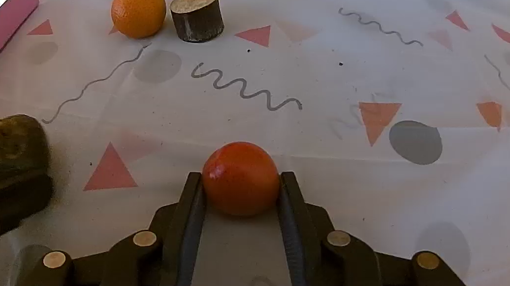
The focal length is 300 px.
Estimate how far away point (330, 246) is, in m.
0.074
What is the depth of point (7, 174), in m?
0.095
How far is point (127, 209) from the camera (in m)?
0.117
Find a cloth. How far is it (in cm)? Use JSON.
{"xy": [346, 63], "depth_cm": 17.7}
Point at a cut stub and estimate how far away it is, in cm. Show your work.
Position in the image: (197, 16)
Endpoints: (173, 21), (221, 13)
Apparent size = sqrt((221 - 173)**2 + (21 - 13)**2) = 49 px
Physical size ~ 3.2 cm
Distance from the camera = focal length * physical size / apparent size = 300 * 3.2 / 49 = 19.6 cm
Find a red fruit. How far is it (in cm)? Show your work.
Position in the image: (241, 178)
Endpoints: (202, 179), (278, 179)
Apparent size = 278 - 202 = 76 px
Physical size ~ 2.9 cm
Distance from the camera = focal length * physical size / apparent size = 300 * 2.9 / 76 = 11.4 cm
